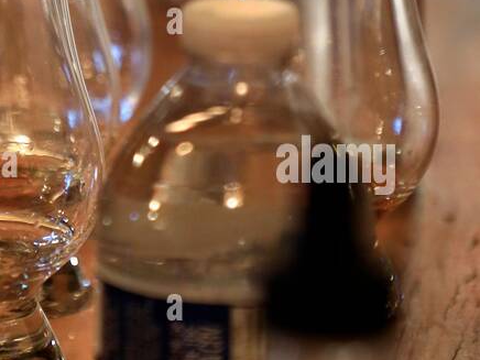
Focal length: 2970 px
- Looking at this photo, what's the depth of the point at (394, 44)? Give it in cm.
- 81.3 cm.
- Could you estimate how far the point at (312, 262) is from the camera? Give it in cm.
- 58.2 cm.
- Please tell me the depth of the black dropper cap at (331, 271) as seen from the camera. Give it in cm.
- 58.1 cm.
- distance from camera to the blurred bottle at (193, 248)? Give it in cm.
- 66.3 cm.
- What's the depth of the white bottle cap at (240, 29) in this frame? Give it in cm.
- 65.2 cm.
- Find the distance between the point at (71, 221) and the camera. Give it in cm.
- 74.4 cm.
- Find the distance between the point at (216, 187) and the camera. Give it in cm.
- 67.6 cm.
